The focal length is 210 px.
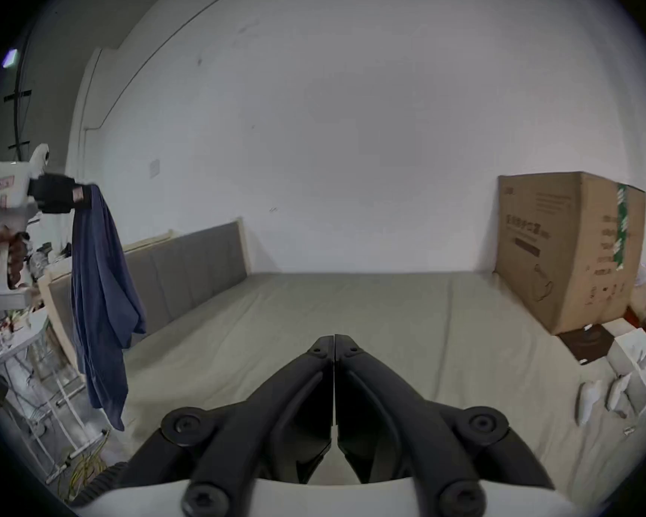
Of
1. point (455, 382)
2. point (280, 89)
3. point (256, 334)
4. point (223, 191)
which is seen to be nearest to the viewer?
point (455, 382)

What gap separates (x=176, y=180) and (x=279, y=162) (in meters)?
1.023

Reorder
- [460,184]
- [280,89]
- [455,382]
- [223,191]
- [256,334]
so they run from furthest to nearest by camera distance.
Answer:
[223,191] → [280,89] → [460,184] → [256,334] → [455,382]

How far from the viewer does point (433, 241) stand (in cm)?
98.2

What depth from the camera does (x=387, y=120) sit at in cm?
87.0

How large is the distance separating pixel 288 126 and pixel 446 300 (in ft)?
3.852

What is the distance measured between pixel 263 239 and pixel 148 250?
703 millimetres

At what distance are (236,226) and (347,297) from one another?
2.758ft

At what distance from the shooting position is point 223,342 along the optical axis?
2.141ft

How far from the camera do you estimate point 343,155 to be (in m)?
0.996

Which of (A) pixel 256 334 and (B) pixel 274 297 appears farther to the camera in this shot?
(B) pixel 274 297

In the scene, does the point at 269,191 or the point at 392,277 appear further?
the point at 269,191

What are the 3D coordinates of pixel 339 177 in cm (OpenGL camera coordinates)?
(8.5, 41.9, -103.7)

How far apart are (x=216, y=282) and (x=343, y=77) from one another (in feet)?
4.299

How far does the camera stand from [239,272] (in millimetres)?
1276

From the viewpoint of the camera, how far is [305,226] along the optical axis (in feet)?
3.883

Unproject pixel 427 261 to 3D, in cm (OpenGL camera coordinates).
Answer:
(54.5, -1.7, -101.9)

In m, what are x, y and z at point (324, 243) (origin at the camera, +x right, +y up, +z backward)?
(0.006, 0.085, -1.175)

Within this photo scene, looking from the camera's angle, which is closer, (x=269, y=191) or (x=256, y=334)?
(x=256, y=334)

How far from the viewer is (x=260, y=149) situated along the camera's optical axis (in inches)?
44.40

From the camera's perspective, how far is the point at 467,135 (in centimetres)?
75.9

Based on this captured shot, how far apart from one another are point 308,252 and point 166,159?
61.20 inches

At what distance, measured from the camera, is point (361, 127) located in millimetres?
923
